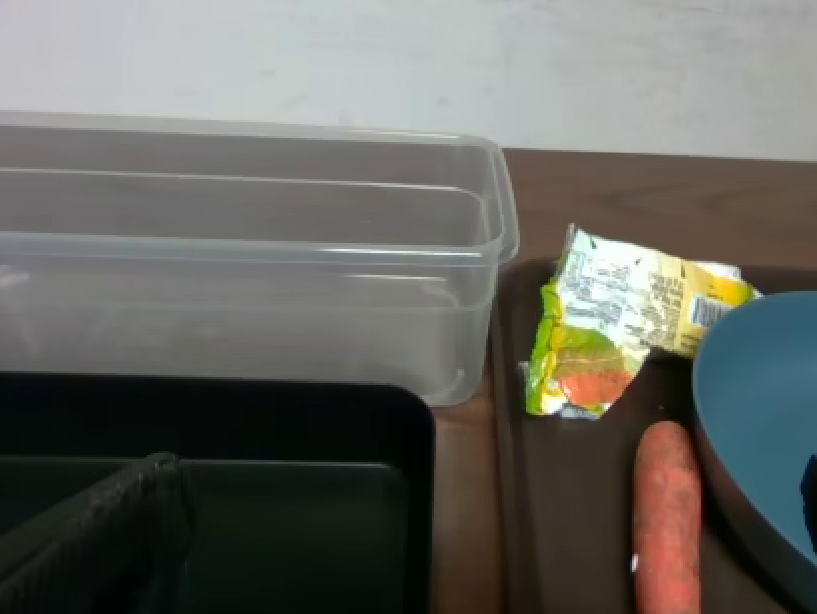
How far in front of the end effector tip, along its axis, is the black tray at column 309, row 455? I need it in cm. That'd be 14.8 centimetres.
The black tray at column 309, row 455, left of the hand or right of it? Confirmed: left.
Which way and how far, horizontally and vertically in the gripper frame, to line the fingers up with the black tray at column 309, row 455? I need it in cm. You'd move 8.6 centimetres left and 13.5 centimetres down.
